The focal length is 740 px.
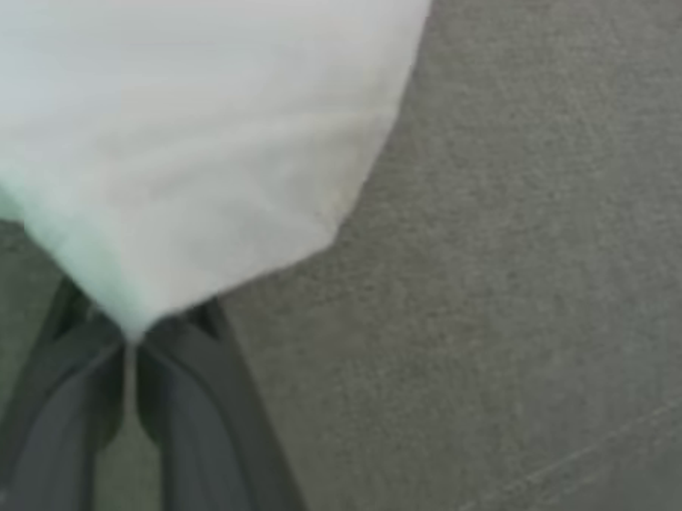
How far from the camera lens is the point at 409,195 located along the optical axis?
0.153 meters

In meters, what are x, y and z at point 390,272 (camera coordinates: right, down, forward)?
(0.008, 0.003, 0.144)

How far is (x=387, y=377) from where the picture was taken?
13.7cm

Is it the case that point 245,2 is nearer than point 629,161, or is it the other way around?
point 245,2

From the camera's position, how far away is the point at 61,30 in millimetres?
105

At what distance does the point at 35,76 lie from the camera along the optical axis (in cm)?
10.0

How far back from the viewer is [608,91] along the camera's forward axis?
209 millimetres

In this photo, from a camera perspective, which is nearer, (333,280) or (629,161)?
(333,280)

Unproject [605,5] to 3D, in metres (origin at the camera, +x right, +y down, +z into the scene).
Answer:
(0.073, -0.071, 0.228)

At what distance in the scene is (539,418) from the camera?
15.6cm

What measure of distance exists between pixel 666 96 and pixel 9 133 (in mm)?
185

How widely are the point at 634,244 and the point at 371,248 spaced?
2.97 inches

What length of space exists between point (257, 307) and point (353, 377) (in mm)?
20

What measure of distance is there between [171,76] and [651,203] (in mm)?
131

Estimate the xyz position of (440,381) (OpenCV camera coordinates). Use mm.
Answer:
(16, 22, 144)

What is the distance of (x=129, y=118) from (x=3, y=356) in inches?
1.49

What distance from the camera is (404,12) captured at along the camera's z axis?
0.504 feet

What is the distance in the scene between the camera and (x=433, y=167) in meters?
0.160

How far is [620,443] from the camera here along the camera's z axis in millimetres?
168

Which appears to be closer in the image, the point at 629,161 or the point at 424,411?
the point at 424,411
